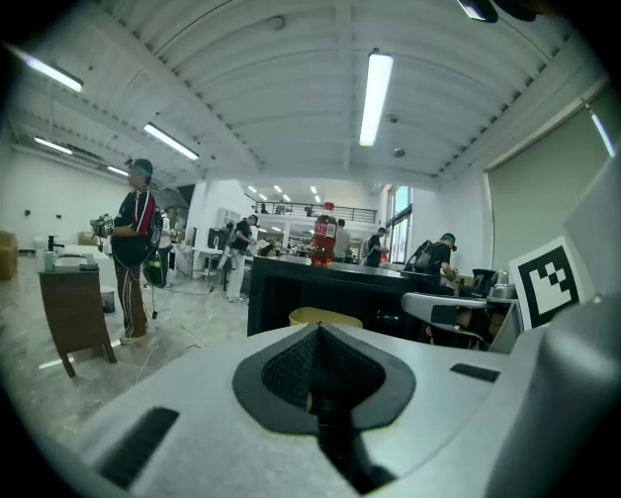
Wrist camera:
The nearer to the camera, of point x=410, y=132 and point x=381, y=282, is point x=381, y=282.
The nearer to the camera, of point x=310, y=265 and point x=432, y=201, is point x=310, y=265.
The segment joining point x=310, y=265 and point x=381, y=282 has a length of 0.14 meters.
Point x=432, y=201 and point x=388, y=285 sit about 3.46 meters from each other.
The depth at point x=388, y=285 is 0.25 meters.
Along the camera's viewing axis, point x=395, y=124 is 1.48 meters out.
